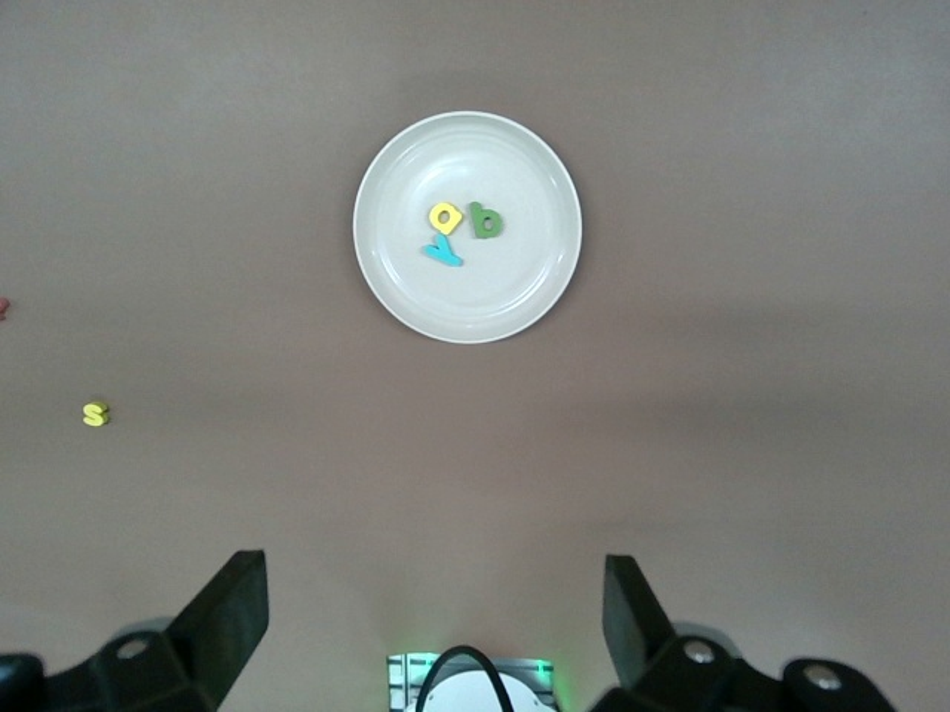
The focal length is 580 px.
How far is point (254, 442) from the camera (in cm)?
59.7
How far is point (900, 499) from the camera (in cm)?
58.4
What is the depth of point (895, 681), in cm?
65.5
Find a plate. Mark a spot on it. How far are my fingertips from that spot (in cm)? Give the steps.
Where the fingertips would meet: at (441, 567), depth: about 16.4 cm
Plate: at (472, 282), depth: about 53.3 cm
Forward = object depth - fingertip depth = 53.3 - 16.4 = 36.9 cm
Right of the fingertips: about 0.5 cm
Down from the fingertips: about -13.0 cm
Straight-line distance = sqrt(forward^2 + right^2 + down^2) = sqrt(36.9^2 + 0.5^2 + (-13.0)^2) = 39.1 cm
